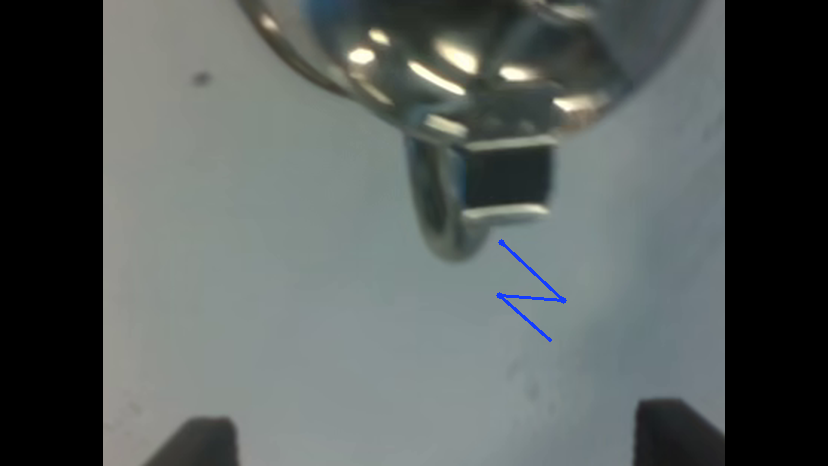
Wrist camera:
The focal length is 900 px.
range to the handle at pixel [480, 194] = 166mm.
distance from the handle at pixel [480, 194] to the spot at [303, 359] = 123mm.
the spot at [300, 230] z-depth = 256mm.
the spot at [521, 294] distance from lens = 280mm.
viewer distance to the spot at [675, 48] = 260mm.
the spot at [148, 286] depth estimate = 253mm.
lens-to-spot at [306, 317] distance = 267mm.
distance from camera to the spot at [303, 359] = 272mm.
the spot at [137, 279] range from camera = 251mm.
